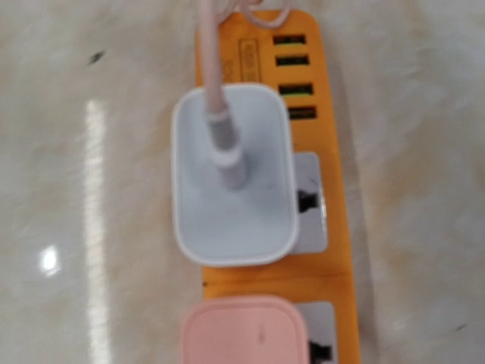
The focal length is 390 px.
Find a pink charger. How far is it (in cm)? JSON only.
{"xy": [256, 329], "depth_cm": 7.5}
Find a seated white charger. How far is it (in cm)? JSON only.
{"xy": [245, 225], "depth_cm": 8.0}
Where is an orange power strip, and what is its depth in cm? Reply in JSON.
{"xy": [283, 58], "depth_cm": 13.6}
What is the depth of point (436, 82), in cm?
17.2
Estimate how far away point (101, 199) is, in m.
0.158
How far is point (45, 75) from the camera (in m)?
0.174
